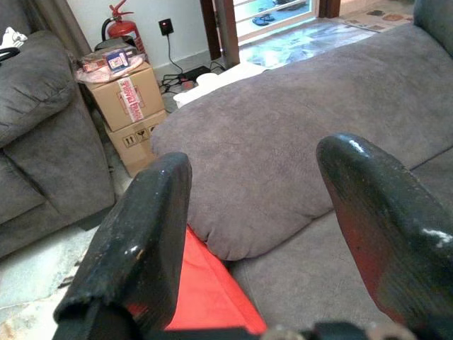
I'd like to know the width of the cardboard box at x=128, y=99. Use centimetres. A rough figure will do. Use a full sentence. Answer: The width across the cardboard box at x=128, y=99 works out to 21 cm.
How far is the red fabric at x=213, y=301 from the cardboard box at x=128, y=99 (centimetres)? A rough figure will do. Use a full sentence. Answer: The direct distance between the red fabric at x=213, y=301 and the cardboard box at x=128, y=99 works out to 84 cm.
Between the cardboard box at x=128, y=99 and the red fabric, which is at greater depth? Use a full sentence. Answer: From the camera's viewpoint, the farther of the cardboard box at x=128, y=99 and the red fabric is the cardboard box.
